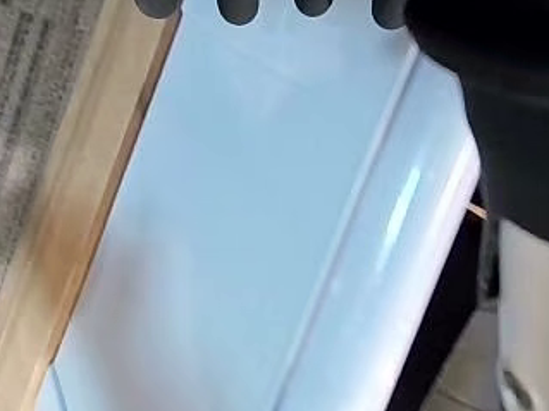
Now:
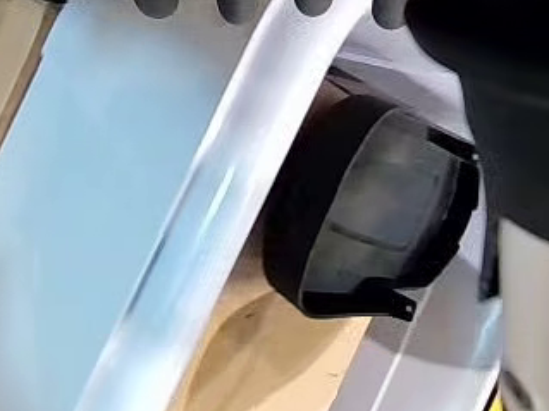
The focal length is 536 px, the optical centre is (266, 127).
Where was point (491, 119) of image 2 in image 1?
on the gripper
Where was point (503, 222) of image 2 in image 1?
on the gripper
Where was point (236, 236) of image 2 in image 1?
hidden
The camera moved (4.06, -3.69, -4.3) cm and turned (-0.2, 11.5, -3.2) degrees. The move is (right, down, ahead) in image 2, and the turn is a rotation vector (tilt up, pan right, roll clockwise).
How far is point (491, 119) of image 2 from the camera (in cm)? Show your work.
Same point in image 1: it moves with the camera, so can't triangulate
Depth by eye ~ 6.7 cm
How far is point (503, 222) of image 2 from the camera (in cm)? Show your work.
Same point in image 1: it moves with the camera, so can't triangulate
Depth by eye ~ 7.5 cm
